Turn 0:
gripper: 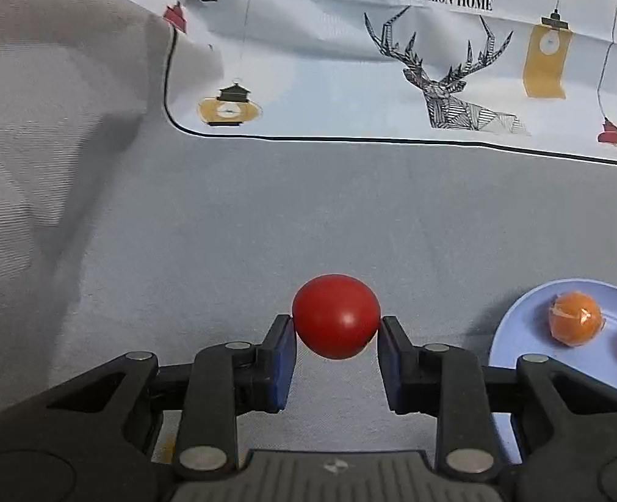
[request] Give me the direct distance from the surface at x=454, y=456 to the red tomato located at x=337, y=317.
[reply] 8.3 centimetres
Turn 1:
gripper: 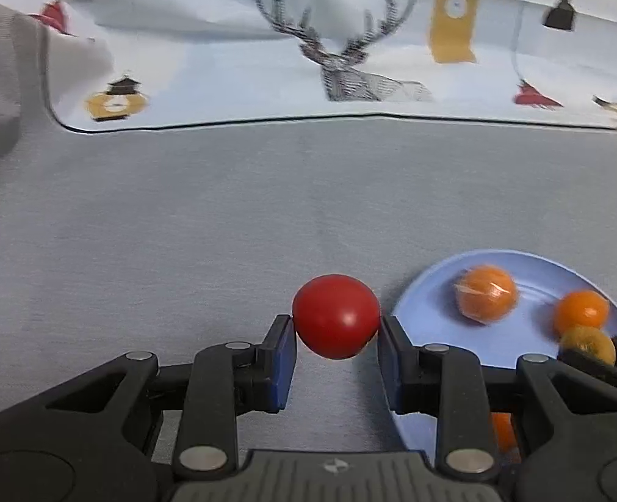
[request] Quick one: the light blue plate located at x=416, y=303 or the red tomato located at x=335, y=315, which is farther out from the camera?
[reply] the light blue plate
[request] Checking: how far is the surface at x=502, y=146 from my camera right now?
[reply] 41.8 centimetres
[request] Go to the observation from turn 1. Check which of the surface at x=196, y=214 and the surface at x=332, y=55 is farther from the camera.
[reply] the surface at x=332, y=55
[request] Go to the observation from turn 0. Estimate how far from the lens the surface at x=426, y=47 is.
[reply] 47.4 centimetres
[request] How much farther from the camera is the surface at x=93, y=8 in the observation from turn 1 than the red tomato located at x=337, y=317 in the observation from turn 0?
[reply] 23.5 centimetres
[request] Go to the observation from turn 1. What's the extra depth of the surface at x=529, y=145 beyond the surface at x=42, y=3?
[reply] 13.1 centimetres
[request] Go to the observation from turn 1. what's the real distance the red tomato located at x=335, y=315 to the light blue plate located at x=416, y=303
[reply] 14.3 centimetres
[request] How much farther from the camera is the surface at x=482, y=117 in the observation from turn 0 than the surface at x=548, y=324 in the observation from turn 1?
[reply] 17.9 centimetres
